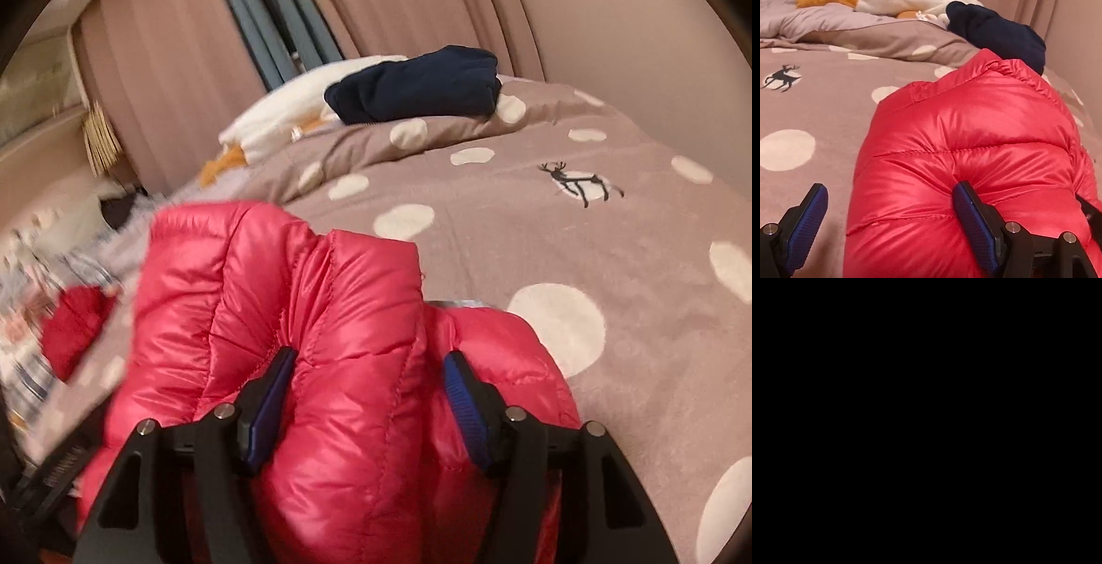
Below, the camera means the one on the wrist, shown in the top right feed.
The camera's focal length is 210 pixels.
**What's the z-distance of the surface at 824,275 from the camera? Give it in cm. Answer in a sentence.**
In camera coordinates, the surface at 824,275 has a depth of 11.4 centimetres.

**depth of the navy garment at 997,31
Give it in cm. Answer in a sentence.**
From where the picture was taken, the navy garment at 997,31 is about 52.5 centimetres away.

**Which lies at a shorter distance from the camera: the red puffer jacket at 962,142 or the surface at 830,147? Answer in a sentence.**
Of the red puffer jacket at 962,142 and the surface at 830,147, nearest the camera position is the red puffer jacket at 962,142.

